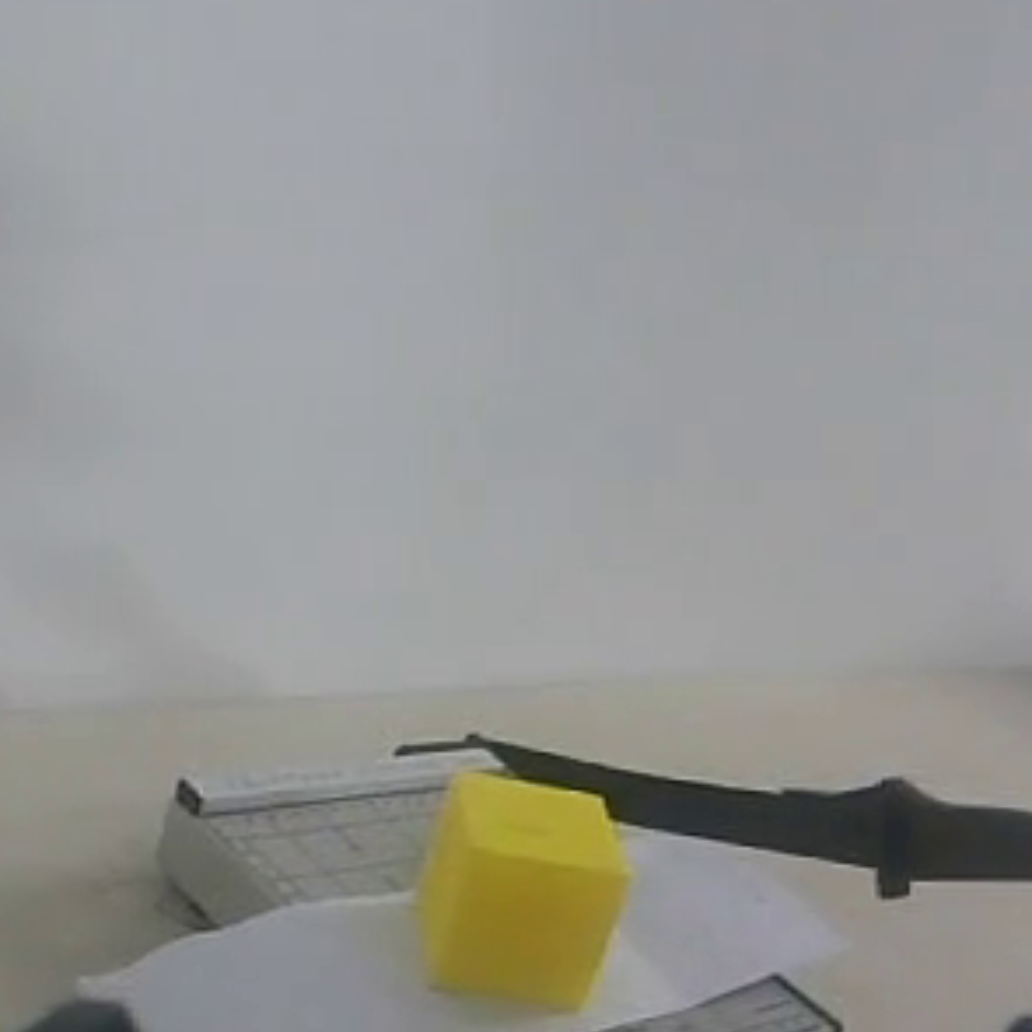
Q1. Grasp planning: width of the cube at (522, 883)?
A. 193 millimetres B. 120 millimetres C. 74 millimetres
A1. C

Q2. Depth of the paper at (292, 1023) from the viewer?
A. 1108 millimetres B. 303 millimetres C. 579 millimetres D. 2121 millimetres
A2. C

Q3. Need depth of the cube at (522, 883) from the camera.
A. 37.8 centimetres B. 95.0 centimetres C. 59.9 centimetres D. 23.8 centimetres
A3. C

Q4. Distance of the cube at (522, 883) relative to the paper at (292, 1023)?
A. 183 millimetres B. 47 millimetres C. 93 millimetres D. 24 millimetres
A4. C

